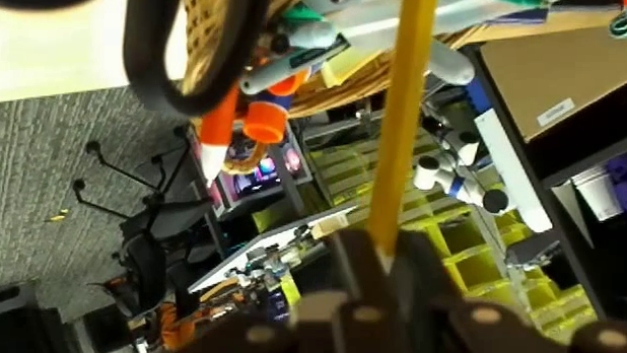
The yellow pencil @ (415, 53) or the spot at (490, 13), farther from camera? The spot at (490, 13)
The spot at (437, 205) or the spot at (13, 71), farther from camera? The spot at (437, 205)
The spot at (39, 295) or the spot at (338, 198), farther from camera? The spot at (39, 295)
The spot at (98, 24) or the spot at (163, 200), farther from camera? The spot at (163, 200)
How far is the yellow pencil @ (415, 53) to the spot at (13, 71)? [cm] 38 cm
